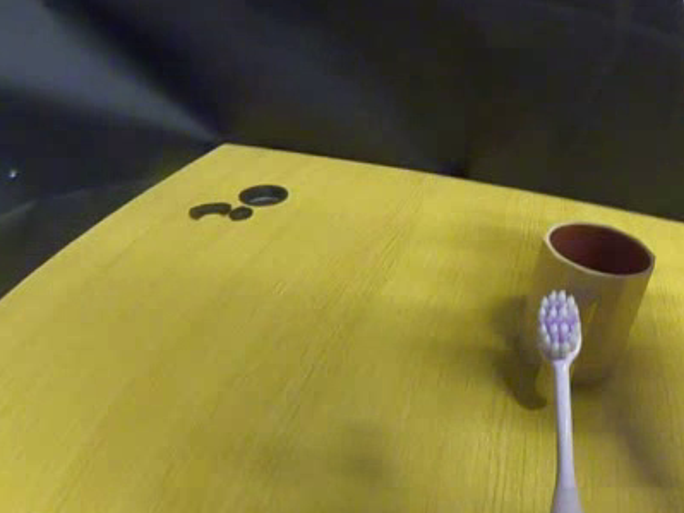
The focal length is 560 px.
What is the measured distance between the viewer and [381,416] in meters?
0.31

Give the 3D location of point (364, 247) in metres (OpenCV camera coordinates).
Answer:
(0.019, -0.008, 0.488)

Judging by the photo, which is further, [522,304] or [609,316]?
[522,304]

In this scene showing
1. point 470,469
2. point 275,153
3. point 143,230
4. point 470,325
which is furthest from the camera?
point 275,153

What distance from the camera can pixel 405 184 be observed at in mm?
612

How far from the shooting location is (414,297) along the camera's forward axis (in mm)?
421

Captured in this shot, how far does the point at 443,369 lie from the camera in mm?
347

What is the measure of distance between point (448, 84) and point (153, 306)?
0.36 m

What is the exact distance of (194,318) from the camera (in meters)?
0.39

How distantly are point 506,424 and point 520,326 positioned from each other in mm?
109

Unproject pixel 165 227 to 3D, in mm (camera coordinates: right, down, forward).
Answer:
(-174, -33, 513)

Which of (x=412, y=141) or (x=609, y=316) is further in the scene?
(x=412, y=141)

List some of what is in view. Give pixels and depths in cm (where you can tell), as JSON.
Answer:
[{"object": "toothbrush", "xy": [559, 419]}, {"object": "cup", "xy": [594, 290], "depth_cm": 28.3}, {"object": "bench", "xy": [163, 436], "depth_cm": 29.3}]

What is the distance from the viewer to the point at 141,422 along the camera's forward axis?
0.988ft

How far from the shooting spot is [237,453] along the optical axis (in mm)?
284

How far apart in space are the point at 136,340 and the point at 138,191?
33.7 centimetres

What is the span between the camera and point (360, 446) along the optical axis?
11.39 inches

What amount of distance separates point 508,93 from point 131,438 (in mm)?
474
